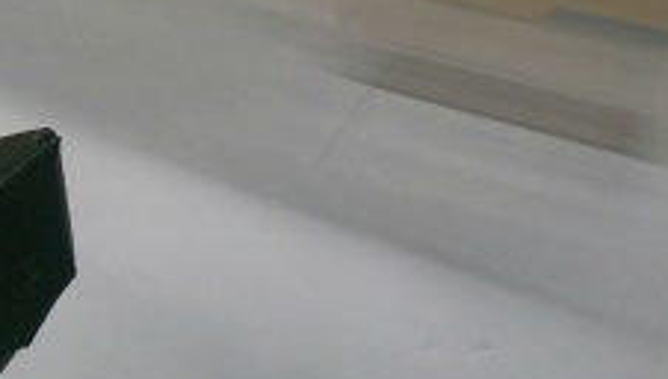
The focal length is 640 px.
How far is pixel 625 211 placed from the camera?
19.0 cm

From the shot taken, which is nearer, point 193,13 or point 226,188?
point 226,188

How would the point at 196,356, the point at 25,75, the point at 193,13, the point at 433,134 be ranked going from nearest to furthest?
the point at 196,356
the point at 433,134
the point at 25,75
the point at 193,13

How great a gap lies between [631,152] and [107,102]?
7.11 inches

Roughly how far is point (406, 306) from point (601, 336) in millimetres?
48

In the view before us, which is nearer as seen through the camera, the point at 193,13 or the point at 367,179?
the point at 367,179

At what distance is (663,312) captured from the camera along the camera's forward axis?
0.166 m

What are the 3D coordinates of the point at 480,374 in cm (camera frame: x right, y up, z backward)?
(3.4, -4.3, -15.5)

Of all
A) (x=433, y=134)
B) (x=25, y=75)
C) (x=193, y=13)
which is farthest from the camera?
(x=193, y=13)

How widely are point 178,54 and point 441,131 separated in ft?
0.358

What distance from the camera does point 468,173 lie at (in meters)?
0.202

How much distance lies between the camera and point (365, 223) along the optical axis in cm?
18.9

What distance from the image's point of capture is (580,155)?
20.7 centimetres

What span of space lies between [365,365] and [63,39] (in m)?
0.188

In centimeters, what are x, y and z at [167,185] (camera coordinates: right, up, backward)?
(-5.2, 0.2, -20.1)

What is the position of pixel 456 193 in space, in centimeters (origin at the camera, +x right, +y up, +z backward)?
(3.7, -0.1, -19.6)

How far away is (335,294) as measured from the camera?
0.563 feet

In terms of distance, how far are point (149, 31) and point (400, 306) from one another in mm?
165

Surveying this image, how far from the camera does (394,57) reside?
24.7cm

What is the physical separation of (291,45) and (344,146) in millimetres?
64

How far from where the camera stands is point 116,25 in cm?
26.7

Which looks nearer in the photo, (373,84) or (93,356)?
(93,356)

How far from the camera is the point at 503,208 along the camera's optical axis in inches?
7.56
